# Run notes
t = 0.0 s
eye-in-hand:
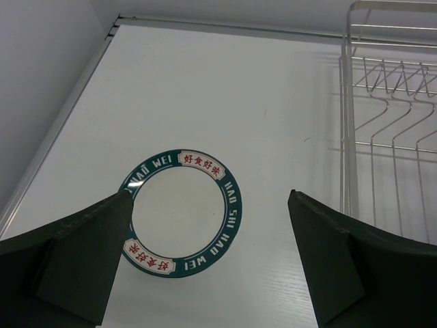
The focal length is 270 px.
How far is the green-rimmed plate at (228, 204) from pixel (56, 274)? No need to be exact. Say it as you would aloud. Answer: twenty-nine centimetres
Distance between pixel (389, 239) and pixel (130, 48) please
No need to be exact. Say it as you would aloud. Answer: fifty-eight centimetres
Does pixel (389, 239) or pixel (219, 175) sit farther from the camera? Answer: pixel (219, 175)
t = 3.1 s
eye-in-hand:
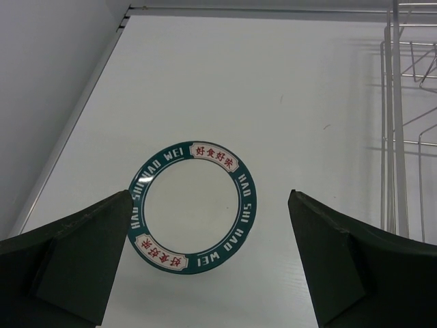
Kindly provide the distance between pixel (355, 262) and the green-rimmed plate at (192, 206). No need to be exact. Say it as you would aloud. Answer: twenty-nine centimetres
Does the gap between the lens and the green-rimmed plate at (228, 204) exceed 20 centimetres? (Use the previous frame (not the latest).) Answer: yes
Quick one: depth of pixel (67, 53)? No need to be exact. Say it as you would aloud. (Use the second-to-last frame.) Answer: fifty-eight centimetres
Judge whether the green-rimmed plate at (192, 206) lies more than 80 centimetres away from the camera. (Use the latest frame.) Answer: no
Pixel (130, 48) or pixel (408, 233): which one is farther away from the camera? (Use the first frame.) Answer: pixel (130, 48)
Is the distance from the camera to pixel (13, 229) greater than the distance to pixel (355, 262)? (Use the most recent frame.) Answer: yes
